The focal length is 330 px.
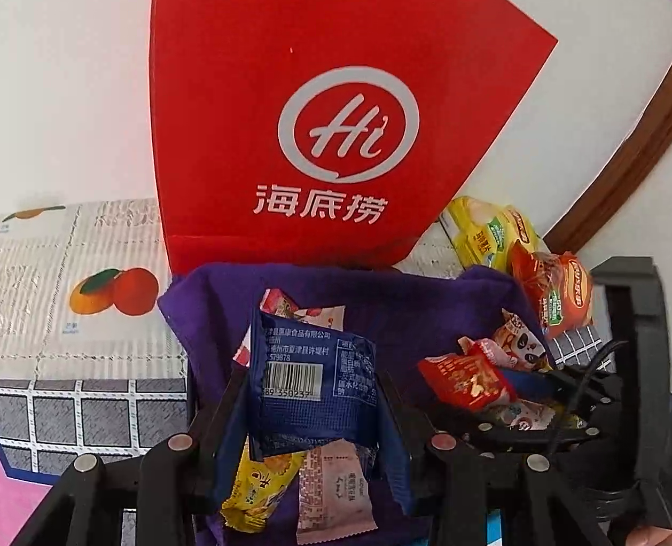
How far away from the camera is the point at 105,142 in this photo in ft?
0.775

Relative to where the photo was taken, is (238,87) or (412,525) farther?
(412,525)

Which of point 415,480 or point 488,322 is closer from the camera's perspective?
point 415,480

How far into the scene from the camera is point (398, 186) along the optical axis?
0.751 feet

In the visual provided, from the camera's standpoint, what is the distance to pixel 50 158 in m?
0.217

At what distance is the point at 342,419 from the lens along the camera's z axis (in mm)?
95

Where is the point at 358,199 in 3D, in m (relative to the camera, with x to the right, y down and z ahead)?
(0.016, -0.053, 0.233)

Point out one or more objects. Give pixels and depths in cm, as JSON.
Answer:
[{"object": "blue packet", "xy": [313, 390], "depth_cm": 10.0}, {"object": "red bag", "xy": [316, 101], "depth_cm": 16.0}]

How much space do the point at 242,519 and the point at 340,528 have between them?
0.235 ft

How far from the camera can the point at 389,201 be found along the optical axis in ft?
0.788

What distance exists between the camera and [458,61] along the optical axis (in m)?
0.148

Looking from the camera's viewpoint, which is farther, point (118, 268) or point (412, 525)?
point (118, 268)

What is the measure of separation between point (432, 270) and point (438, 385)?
6.58 inches

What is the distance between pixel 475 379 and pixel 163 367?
232mm

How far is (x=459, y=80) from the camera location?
0.160 meters

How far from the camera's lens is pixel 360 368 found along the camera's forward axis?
0.348 feet

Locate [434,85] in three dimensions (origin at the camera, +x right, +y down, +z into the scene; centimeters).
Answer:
(5.8, -10.8, 16.1)

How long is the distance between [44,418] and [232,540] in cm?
15.8
